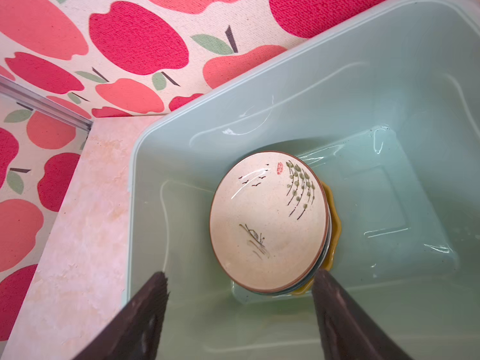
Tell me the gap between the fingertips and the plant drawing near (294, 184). 23.4 centimeters
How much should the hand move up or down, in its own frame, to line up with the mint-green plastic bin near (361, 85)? up by 4.5 centimeters
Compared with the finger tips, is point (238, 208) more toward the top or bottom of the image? top
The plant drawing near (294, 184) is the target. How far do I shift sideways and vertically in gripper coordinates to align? right by 8.3 centimeters, down by 8.3 centimeters
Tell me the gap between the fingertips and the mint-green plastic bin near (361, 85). 25.7 centimeters
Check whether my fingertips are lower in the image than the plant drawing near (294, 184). yes
